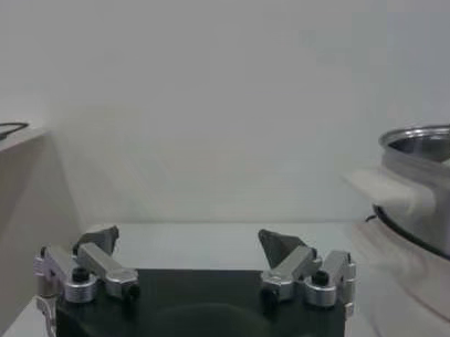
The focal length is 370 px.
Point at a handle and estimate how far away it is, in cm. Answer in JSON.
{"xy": [404, 197], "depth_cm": 28.9}
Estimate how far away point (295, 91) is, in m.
0.661
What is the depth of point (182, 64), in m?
0.673
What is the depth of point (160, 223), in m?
0.694
